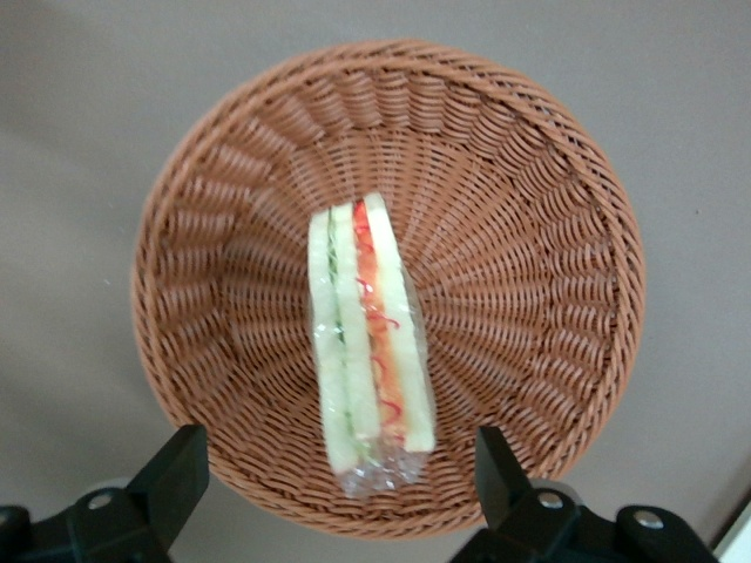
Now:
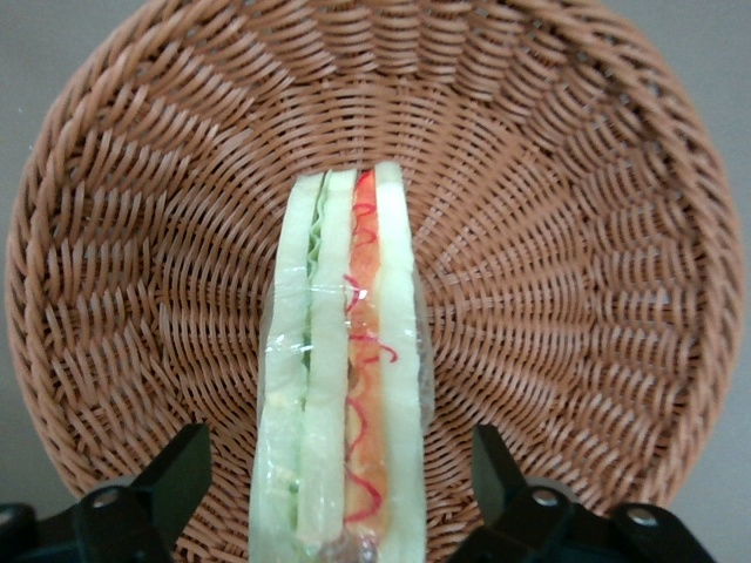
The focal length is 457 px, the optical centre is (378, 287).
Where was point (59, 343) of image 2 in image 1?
[173, 360]
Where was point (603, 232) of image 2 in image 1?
[541, 210]
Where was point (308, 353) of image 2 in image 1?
[341, 333]
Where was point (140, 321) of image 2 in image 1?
[219, 338]
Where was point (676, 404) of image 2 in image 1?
[611, 325]
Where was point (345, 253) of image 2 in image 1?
[354, 263]
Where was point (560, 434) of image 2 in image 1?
[542, 366]
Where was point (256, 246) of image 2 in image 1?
[291, 269]
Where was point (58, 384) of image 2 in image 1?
[178, 388]
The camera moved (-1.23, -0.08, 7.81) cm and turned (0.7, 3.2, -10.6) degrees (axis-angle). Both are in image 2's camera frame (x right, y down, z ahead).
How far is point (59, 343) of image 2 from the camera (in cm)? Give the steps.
Same point in image 1: (173, 360)
Lens distortion: small
Corrected for the turn = (173, 360) rotated by (-0.7, -3.2, 10.6) degrees = (130, 325)
Disparity in x = 130 − 59 = 71 px
Pixels from centre = 130 − 378 = -248 px
Depth = (focal length × move right − pixels from centre × move ahead) / disparity = (457 × (-1.23) − (-248) × 7.81) / 71 = (-562.11 − (-1936.88)) / 71 = 1374.77 / 71 = 19.4 cm
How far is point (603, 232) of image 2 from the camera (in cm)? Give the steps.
Same point in image 1: (541, 210)
Lens distortion: small
Corrected for the turn = (541, 210) rotated by (-0.7, -3.2, 10.6) degrees = (523, 245)
Disparity in x = 523 − 603 = -80 px
Pixels from centre = 523 − 378 = 145 px
Depth = (focal length × move right − pixels from centre × move ahead) / disparity = (457 × (-1.23) − 145 × 7.81) / (-80) = (-562.11 − 1132.45) / (-80) = -1694.56 / (-80) = 21.2 cm
